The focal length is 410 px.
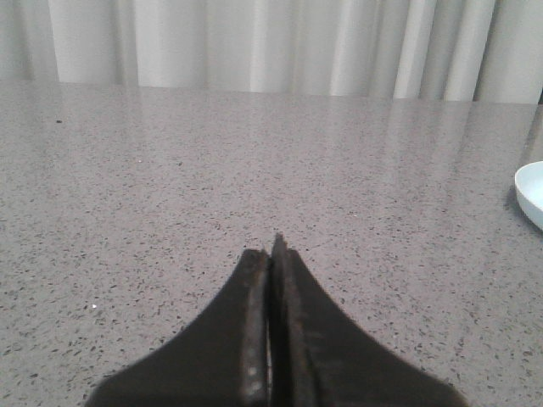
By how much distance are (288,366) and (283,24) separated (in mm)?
649

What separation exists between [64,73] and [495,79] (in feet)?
2.313

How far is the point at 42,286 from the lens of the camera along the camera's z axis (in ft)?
0.751

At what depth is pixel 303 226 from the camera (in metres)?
0.300

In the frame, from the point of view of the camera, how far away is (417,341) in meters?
0.205

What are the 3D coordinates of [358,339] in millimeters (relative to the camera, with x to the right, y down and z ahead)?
(15, 28, 74)

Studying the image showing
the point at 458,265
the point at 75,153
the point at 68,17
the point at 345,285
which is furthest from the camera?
the point at 68,17

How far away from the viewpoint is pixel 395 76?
697 millimetres

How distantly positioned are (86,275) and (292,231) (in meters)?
0.133

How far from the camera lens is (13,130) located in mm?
460

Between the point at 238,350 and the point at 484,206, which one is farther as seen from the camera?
the point at 484,206

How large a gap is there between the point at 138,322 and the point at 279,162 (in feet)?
0.772

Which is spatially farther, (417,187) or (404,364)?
(417,187)

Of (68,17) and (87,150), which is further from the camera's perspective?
(68,17)

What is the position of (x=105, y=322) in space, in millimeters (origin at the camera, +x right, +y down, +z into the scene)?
(-82, 68, 206)

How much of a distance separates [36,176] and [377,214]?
0.284 metres

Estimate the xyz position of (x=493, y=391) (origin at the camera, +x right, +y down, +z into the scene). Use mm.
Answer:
(95, 89, 181)

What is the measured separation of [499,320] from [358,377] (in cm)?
19.7

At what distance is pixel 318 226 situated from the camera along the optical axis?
0.987ft

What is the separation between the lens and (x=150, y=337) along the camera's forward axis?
0.199 meters

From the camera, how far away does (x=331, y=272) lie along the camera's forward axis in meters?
0.252

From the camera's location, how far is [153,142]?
1.467 ft

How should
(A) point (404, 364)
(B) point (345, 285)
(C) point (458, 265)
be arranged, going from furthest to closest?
1. (C) point (458, 265)
2. (B) point (345, 285)
3. (A) point (404, 364)
